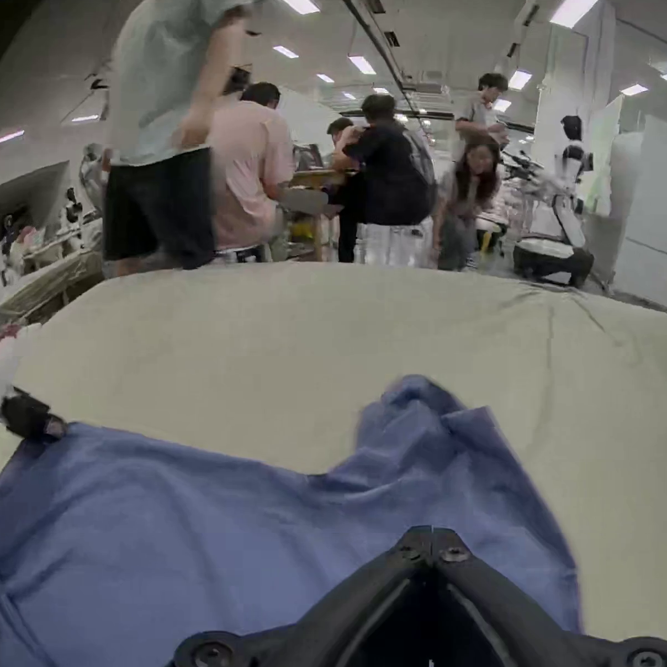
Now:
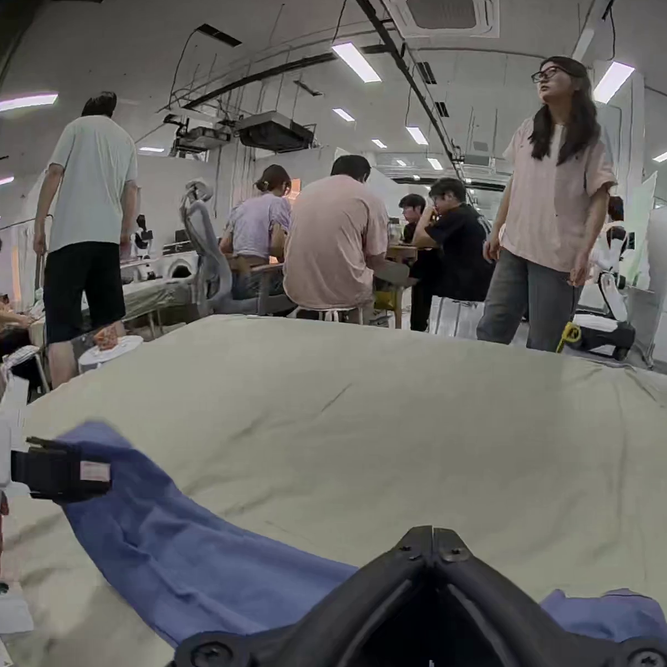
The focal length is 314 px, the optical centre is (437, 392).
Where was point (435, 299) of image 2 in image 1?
[360, 227]
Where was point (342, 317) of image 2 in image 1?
[242, 258]
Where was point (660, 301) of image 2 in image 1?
[622, 228]
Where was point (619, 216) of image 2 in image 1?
[576, 136]
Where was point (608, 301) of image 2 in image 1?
[563, 226]
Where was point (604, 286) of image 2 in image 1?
[560, 210]
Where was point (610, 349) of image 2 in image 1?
[566, 276]
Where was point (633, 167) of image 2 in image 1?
[597, 95]
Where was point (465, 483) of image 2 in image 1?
[197, 479]
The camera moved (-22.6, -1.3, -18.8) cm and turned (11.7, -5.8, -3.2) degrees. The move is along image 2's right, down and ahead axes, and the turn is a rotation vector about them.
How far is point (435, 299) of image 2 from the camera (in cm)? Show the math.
In image 1: (360, 227)
Lens distortion: too large to triangulate
Estimated depth ≈ 215.7 cm
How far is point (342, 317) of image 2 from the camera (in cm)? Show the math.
In image 1: (242, 258)
Lens distortion: too large to triangulate
Estimated depth ≈ 152.0 cm
